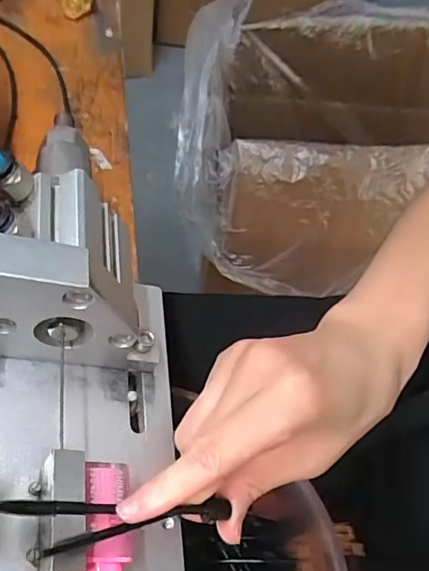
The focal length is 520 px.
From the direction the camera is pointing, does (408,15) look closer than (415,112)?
Yes

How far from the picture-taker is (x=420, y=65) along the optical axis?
3.420ft

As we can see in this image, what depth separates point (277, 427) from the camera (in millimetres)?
194

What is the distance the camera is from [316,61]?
3.292 ft

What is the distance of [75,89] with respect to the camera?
0.41 meters

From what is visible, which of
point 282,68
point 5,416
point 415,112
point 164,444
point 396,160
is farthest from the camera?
point 415,112

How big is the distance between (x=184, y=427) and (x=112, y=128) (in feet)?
0.81

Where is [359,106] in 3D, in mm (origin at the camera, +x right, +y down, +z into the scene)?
(250, -307, 1121)

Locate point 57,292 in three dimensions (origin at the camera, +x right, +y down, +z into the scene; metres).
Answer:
(-0.063, 0.003, 0.207)

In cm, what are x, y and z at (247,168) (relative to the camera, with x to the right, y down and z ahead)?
(3.9, -15.3, 81.2)

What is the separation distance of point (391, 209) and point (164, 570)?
701 millimetres

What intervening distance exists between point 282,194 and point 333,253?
5.45 inches

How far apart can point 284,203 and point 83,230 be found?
0.61 meters

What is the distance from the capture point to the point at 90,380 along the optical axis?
0.26 metres

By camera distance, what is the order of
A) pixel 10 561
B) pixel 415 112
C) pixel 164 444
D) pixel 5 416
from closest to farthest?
pixel 10 561
pixel 5 416
pixel 164 444
pixel 415 112

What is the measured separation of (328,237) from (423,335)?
0.60m

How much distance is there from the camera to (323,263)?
896 millimetres

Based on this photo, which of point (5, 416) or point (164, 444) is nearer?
point (5, 416)

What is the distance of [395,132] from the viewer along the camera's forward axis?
118.5 centimetres

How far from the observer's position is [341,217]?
0.83 metres

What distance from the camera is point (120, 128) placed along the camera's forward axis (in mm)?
396

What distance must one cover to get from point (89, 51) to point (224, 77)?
619 millimetres
